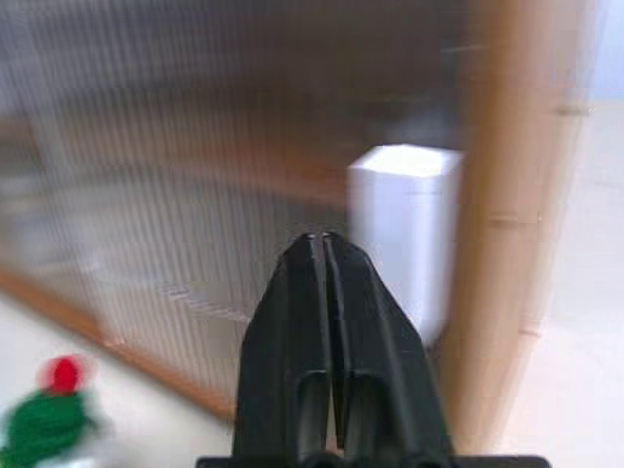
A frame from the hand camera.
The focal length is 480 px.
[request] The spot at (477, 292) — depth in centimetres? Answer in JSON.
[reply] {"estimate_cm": 13.0}
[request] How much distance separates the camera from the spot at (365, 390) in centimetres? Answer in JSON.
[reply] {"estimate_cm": 6.8}
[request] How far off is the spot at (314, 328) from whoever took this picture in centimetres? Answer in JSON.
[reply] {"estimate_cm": 7.4}
